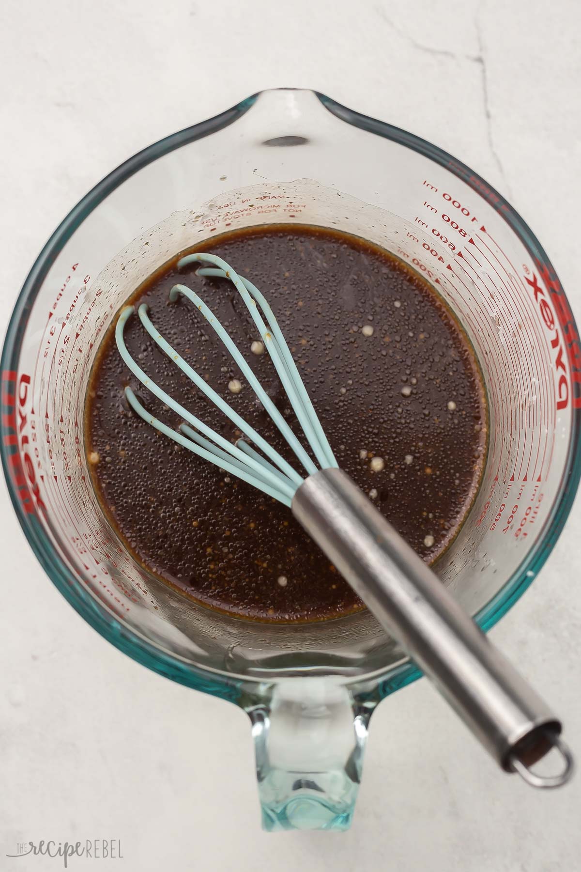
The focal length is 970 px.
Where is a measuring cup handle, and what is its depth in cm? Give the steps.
Location: (307, 754)
Edge pixels: (306, 828), (311, 677)
Size in the image = sqrt((311 - 306)^2 + (828 - 677)^2) = 151 px
Physical size ≈ 4.4 cm
Distance from the camera = focal length * physical size / size in the image = 970 * 4.4 / 151 = 28.3 cm
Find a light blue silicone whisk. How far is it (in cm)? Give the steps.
Location: (355, 537)
Edge pixels: (145, 306), (559, 781)
Size in the image = sqrt((559 - 145)^2 + (781 - 306)^2) = 630 px
Physical size ≈ 17.1 cm
Distance from the camera = focal length * physical size / size in the image = 970 * 17.1 / 630 = 26.3 cm
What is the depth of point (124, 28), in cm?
39.6
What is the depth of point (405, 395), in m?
0.347
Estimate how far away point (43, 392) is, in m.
0.322
